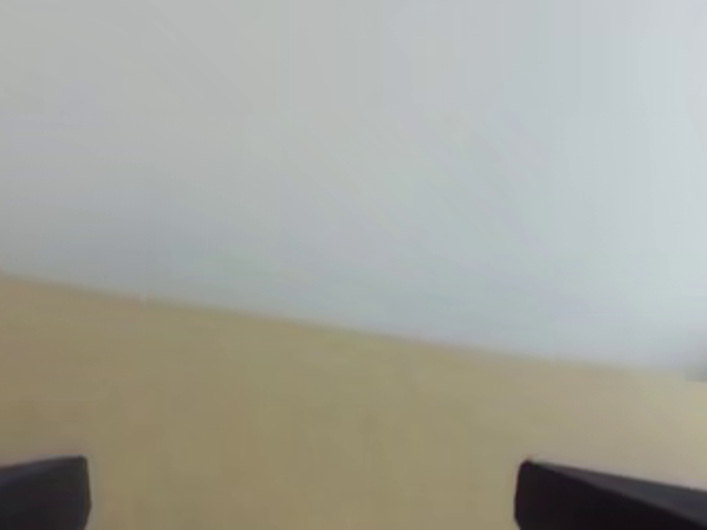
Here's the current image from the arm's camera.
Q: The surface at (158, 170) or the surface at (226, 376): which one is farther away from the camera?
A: the surface at (158, 170)
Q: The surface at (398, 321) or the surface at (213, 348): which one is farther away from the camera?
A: the surface at (398, 321)
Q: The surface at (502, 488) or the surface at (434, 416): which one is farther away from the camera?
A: the surface at (434, 416)
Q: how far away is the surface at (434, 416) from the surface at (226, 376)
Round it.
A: 14 cm
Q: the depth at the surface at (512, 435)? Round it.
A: 47 cm
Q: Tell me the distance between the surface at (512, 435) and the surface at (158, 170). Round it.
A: 39 cm
